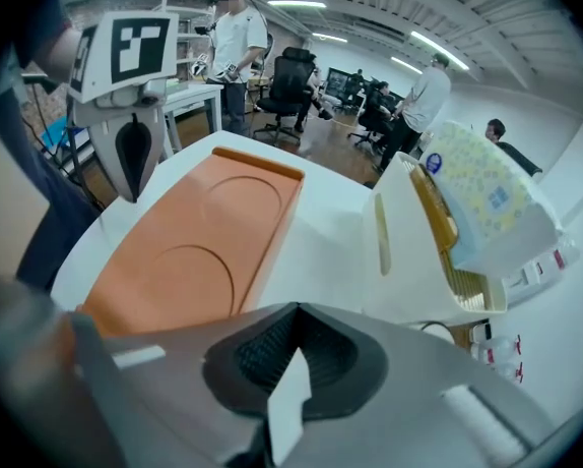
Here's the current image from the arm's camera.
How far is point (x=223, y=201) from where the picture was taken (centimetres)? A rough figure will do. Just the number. 16
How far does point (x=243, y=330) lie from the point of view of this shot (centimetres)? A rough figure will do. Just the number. 7
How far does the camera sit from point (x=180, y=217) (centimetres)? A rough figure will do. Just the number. 14
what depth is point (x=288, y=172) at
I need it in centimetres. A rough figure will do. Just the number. 18
